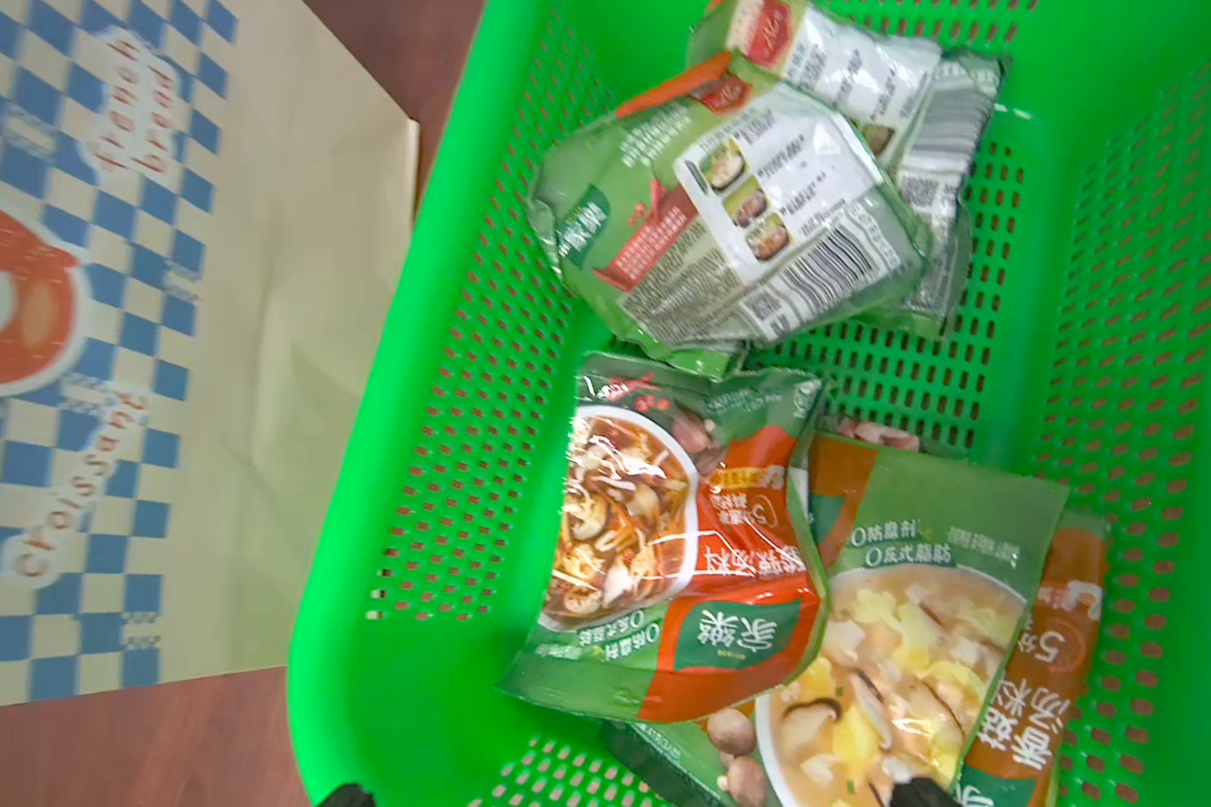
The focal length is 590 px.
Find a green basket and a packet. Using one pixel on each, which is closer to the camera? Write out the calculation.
Green basket: pixel (1123, 370), depth ≈ 19.4 cm
Packet: pixel (680, 621), depth ≈ 22.3 cm
Comparison: 19.4 < 22.3
Closer to the camera: green basket
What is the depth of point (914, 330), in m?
0.253
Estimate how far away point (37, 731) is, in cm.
32.6
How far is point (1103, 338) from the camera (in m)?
0.207
